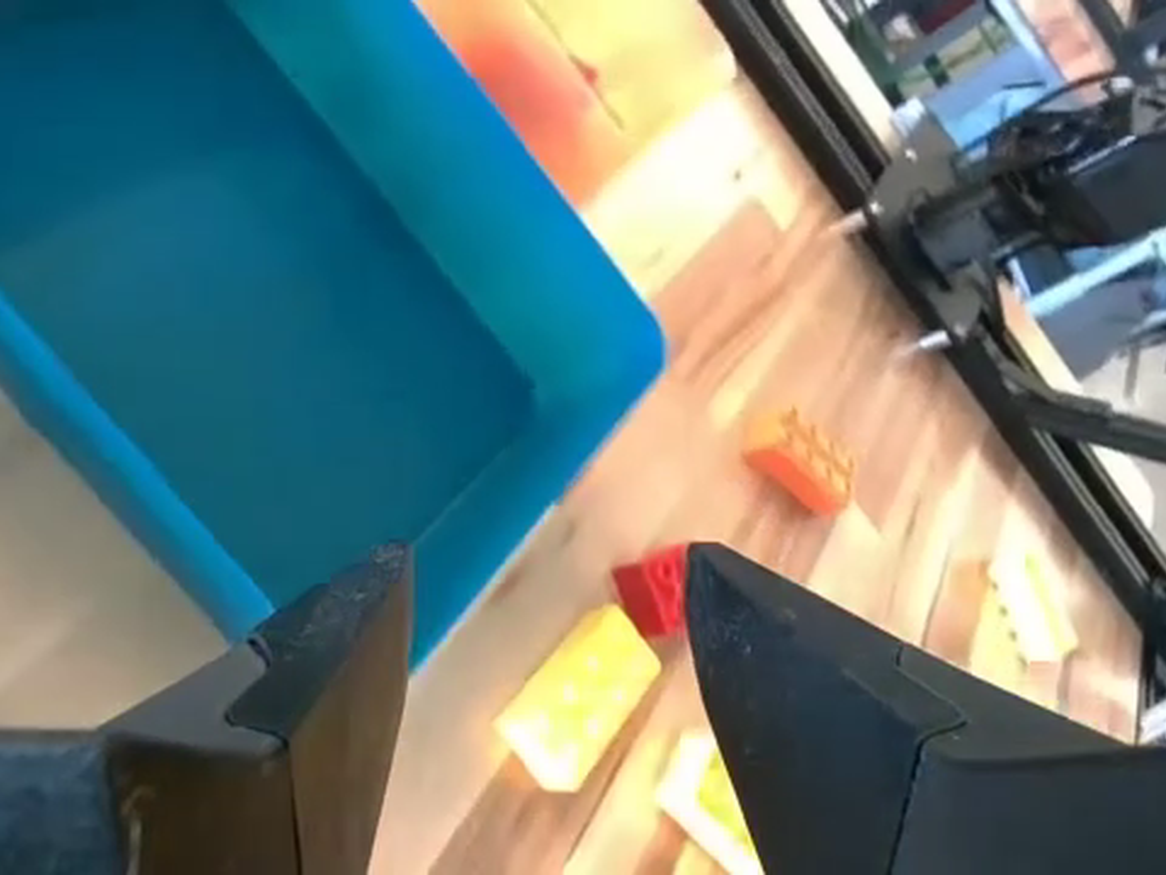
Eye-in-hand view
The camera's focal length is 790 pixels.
In the wrist camera image, does the blue bin seen at (x=207, y=198) need to be moved right or left to be at the red-orange block seen at (x=790, y=450)?
right
To land on the red block seen at (x=649, y=582), should the blue bin seen at (x=207, y=198) move up or down on screen?
down
Would a finger opening of 7 cm be too small for the yellow block seen at (x=569, y=708)? (yes/no)
No
The blue bin seen at (x=207, y=198): which way does the red block seen at (x=649, y=582) have to move to get there, right or left?
left
Where the yellow block seen at (x=569, y=708) is the reference, is the red-orange block seen at (x=790, y=450) right or left of it in the photo?
right
Is the red-orange block seen at (x=790, y=450) under 6 cm across? (yes/no)
Yes
